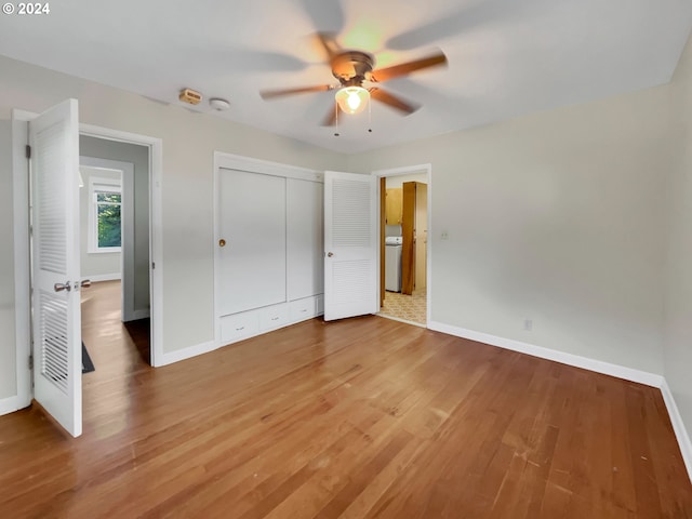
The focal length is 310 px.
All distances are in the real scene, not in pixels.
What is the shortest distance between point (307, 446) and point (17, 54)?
3.06m

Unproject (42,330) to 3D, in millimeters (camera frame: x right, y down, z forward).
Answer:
(-2042, 477, 2068)

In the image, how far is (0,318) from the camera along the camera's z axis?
2045mm

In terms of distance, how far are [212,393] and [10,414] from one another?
4.09ft

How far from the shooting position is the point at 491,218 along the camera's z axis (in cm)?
326

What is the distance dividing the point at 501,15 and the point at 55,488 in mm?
3236

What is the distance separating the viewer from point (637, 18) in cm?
163

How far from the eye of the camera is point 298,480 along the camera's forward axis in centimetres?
152

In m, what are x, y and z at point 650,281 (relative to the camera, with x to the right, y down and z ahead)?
(2.40, 0.18, 2.43)

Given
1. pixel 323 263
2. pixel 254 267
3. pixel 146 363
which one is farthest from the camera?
pixel 323 263

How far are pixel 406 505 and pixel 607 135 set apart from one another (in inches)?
123

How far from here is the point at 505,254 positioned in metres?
3.17

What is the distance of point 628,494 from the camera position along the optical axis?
1448 mm

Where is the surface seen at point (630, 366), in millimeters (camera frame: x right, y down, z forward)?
(2351, 879, 2535)

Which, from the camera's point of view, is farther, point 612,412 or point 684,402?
point 612,412

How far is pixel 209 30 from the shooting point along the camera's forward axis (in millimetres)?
1756

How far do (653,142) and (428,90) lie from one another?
1.78 m

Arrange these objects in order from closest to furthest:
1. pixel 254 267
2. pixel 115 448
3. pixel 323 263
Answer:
pixel 115 448 < pixel 254 267 < pixel 323 263

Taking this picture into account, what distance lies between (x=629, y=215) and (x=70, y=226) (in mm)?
3937

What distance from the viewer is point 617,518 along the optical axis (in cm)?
133

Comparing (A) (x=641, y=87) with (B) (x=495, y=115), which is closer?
(A) (x=641, y=87)

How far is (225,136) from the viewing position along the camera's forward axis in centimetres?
315

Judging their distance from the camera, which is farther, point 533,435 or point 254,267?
point 254,267
